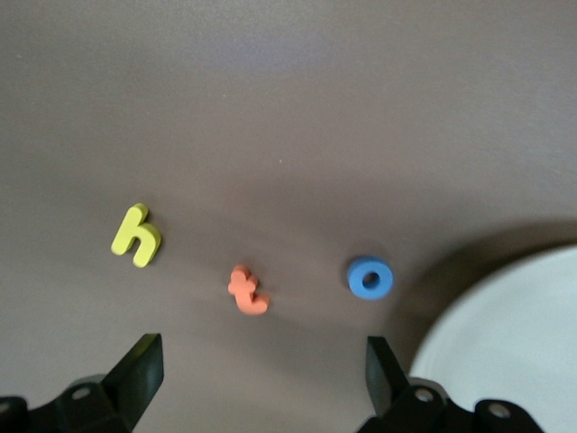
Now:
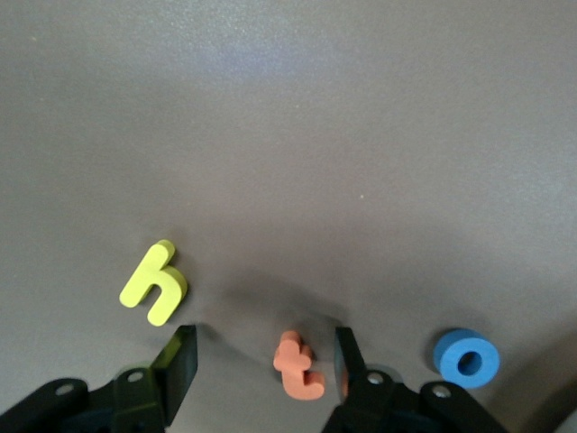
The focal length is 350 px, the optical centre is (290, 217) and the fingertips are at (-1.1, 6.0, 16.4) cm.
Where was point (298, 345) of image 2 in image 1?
[245, 275]
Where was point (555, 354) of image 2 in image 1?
[438, 271]
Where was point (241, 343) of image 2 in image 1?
[204, 275]
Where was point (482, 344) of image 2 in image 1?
[380, 266]
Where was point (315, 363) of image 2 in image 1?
[259, 287]
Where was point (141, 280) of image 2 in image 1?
[125, 233]
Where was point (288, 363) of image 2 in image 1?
[239, 288]
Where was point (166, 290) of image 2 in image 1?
[144, 240]
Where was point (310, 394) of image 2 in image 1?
[257, 310]
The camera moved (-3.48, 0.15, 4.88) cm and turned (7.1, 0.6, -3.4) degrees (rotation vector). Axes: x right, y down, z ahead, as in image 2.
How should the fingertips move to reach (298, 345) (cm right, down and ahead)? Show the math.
Same point in image 1: (245, 275)
Lens distortion: small
With the camera's turn undone = (245, 275) rotated by (-7.1, -0.6, 3.4) degrees = (235, 318)
Disparity in x = 235 - 298 = -63 px
Pixels from centre = 235 - 290 = -55 px
Depth = (focal length · move right - pixels from centre · move ahead) / disparity = (350 · (-3.48) - (-55) · 4.88) / (-63) = (-1218 - (-268.4)) / (-63) = -949.6 / (-63) = 15.1 cm
Right of the camera = (x - centre x) · depth / focal length = (298 - 290) · 15.1 / 350 = 0.3 cm
Down from the camera = (y - centre y) · depth / focal length = (345 - 217) · 15.1 / 350 = 5.5 cm
Offset = (right, down, depth) - fingertips = (0.3, 5.5, 15.1) - (-1.1, 6.0, 16.4) = (1.4, -0.5, -1.3) cm
Between the fingers? yes
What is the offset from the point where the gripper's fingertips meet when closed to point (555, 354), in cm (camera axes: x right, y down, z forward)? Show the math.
Same point in image 1: (438, 271)
Lens distortion: small
With the camera's turn undone = (438, 271) rotated by (-7.1, -0.6, 3.4) degrees = (433, 325)
Disparity in x = 433 - 555 = -122 px
Pixels from centre = 433 - 290 = 143 px
Depth = (focal length · move right - pixels from centre · move ahead) / disparity = (350 · (-3.48) - 143 · 4.88) / (-122) = (-1218 - 697.84) / (-122) = -1915.84 / (-122) = 15.7 cm
Right of the camera = (x - centre x) · depth / focal length = (555 - 290) · 15.7 / 350 = 11.9 cm
Down from the camera = (y - centre y) · depth / focal length = (354 - 217) · 15.7 / 350 = 6.1 cm
Offset = (right, down, depth) - fingertips = (11.9, 6.1, 15.7) - (-1.1, 6.0, 16.4) = (13.0, 0.1, -0.7) cm
Between the fingers? no
